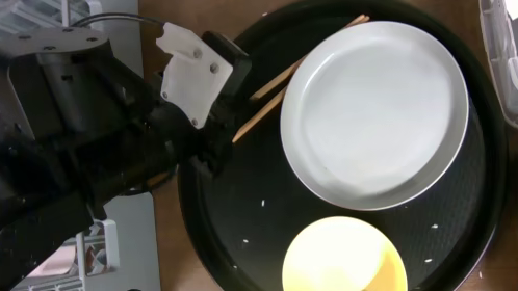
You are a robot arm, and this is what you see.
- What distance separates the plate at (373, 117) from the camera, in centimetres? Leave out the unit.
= 34.9
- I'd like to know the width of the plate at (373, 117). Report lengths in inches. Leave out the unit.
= 7.4
